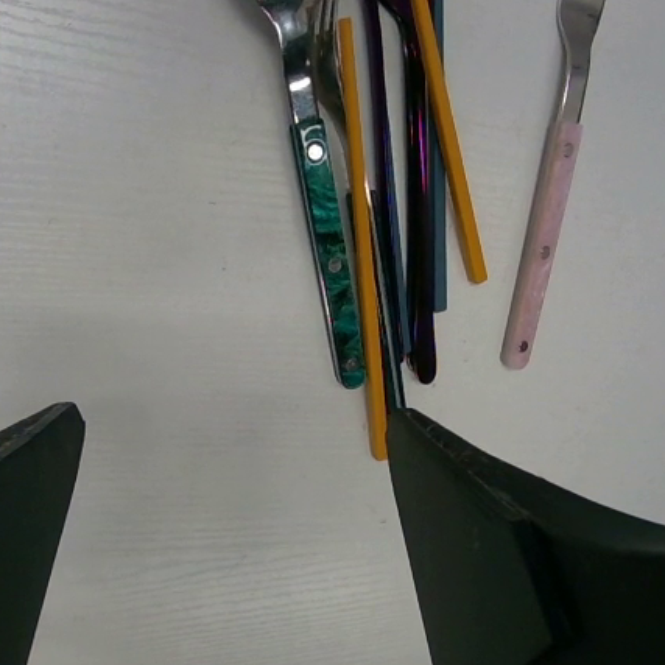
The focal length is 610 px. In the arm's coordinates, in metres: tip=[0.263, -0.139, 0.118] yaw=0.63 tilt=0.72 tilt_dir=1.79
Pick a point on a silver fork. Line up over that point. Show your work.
Silver fork: pixel (524, 312)
Where the gripper would land: (159, 335)
Offset right in the image ≈ 0.171 m
Offset up in the image ≈ 0.003 m
Image right, in the arm's axes = (cos(yaw), sin(yaw)) = (cos(0.63), sin(0.63)) = (0.808, 0.589)
Image up, in the arm's axes = (-sin(yaw), cos(yaw)) = (-0.589, 0.808)
Move = offset right × image right + offset up × image up = 0.171 × (0.808, 0.589) + 0.003 × (-0.589, 0.808) = (0.136, 0.103) m
Target = tip + move = (0.263, -0.139) + (0.136, 0.103) = (0.399, -0.036) m
Distance to move = √(0.136² + 0.103²) = 0.171 m
Lined up before moving (within 0.02 m)? 0.171 ≥ 0.02, so no
